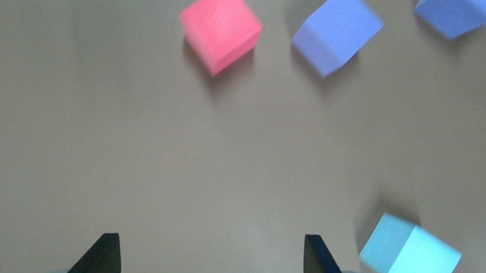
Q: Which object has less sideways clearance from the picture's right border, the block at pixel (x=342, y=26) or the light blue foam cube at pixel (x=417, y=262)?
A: the light blue foam cube
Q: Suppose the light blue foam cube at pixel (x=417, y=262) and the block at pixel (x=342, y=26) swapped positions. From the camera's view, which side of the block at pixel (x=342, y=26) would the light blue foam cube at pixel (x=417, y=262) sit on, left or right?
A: left
